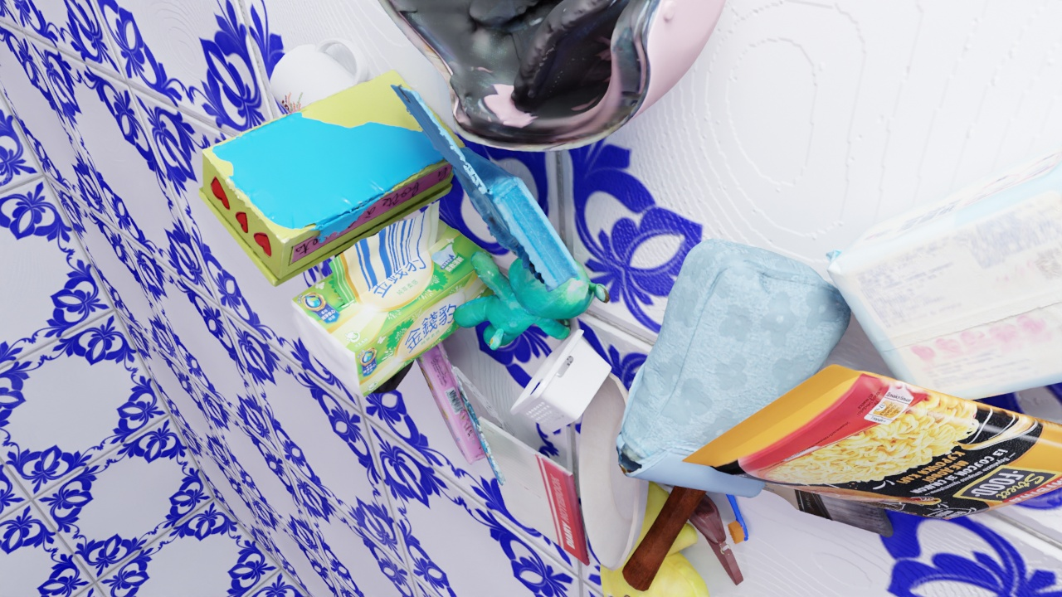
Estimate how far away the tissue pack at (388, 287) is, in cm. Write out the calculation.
Edges: (314, 353), (470, 240)
True size across the view: about 19.7 cm
Size in the image = sqrt((470 - 314)^2 + (353 - 240)^2) = 193 px
Focal length: about 760 px
Distance from the camera = focal length * true size / size in the image = 760 * 19.7 / 193 = 77.6 cm
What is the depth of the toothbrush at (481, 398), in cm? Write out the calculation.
Edges: (452, 369), (506, 427)
True size across the view: about 9.6 cm
Size in the image = sqrt((506 - 452)^2 + (427 - 369)^2) = 79 px
Distance from the camera = focal length * true size / size in the image = 760 * 9.6 / 79 = 92.4 cm
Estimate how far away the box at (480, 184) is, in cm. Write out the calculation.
Edges: (417, 92), (553, 290)
True size across the view: about 19.4 cm
Size in the image = sqrt((553 - 417)^2 + (290 - 92)^2) = 240 px
Distance from the camera = focal length * true size / size in the image = 760 * 19.4 / 240 = 61.4 cm
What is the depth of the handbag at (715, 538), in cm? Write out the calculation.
Edges: (694, 511), (743, 579)
True size across the view: about 8.5 cm
Size in the image = sqrt((743 - 694)^2 + (579 - 511)^2) = 84 px
Distance from the camera = focal length * true size / size in the image = 760 * 8.5 / 84 = 76.9 cm
